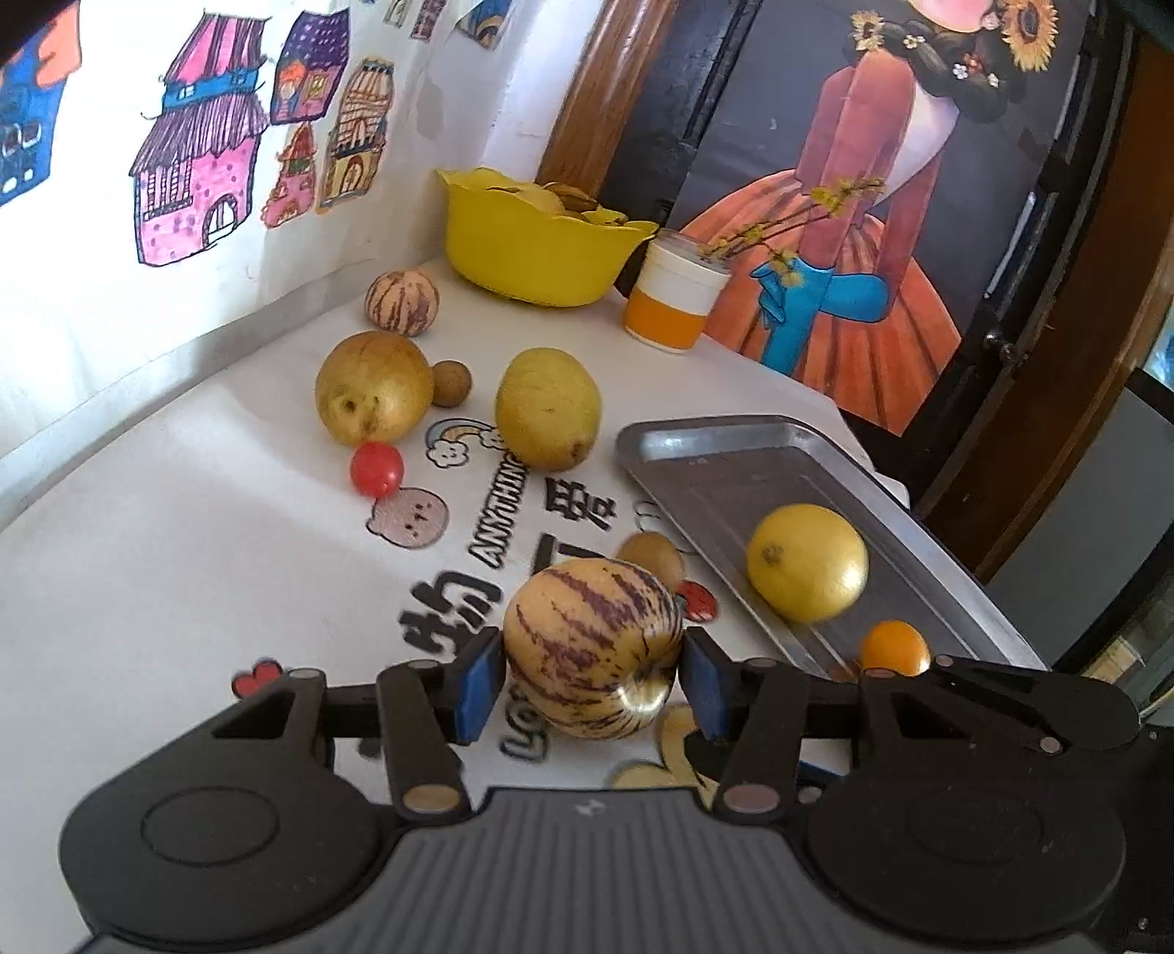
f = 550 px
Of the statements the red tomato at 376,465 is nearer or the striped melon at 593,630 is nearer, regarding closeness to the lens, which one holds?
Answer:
the striped melon is nearer
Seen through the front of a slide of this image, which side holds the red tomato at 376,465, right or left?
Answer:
left
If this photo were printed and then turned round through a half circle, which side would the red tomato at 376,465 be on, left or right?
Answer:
right
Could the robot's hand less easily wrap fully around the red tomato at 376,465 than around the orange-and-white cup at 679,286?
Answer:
no
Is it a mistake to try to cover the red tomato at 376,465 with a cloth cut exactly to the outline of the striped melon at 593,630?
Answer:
no
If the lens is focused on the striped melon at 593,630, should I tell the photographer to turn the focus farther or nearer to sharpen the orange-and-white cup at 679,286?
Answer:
farther
